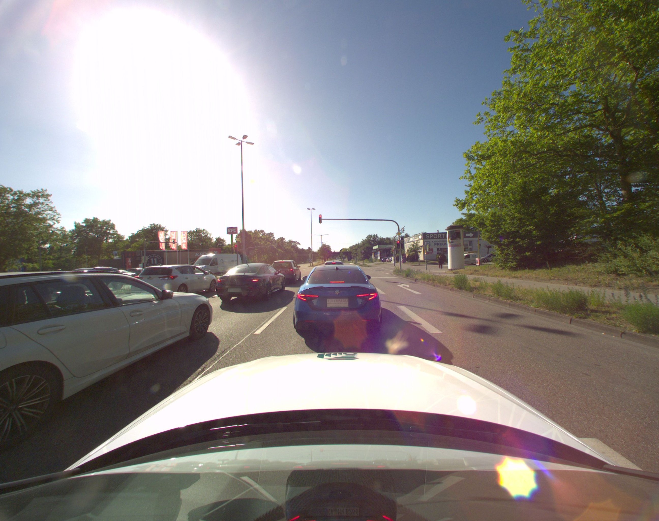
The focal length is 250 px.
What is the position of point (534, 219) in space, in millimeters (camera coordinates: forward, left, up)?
(12820, -10419, 2001)

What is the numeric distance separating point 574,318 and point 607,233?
824 centimetres

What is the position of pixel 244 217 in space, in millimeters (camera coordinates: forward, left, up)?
(26150, 9550, 4308)

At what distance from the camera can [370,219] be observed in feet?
81.2

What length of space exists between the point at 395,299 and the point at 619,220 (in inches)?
375

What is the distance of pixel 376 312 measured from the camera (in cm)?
469

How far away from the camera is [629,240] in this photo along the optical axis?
30.0ft

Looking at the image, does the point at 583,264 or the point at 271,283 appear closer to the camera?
the point at 271,283

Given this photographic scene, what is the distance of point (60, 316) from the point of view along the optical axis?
2544mm

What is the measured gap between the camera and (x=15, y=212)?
68.1 feet

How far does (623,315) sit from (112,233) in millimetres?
105700

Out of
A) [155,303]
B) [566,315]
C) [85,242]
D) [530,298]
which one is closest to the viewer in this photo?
[155,303]

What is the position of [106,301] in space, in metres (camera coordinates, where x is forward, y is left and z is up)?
(3.10, 2.86, -0.52)

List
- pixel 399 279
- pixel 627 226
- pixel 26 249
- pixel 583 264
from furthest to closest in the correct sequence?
pixel 26 249
pixel 399 279
pixel 583 264
pixel 627 226

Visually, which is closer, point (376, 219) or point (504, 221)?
point (504, 221)

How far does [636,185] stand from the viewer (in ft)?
35.6

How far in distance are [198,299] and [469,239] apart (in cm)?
5995

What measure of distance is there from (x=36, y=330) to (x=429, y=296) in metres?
10.4

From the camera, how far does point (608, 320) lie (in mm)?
5206

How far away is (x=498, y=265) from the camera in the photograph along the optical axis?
16.4m

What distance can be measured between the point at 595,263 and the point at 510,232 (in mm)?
4571

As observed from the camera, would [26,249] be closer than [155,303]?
No

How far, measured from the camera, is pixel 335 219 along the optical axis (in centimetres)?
2483
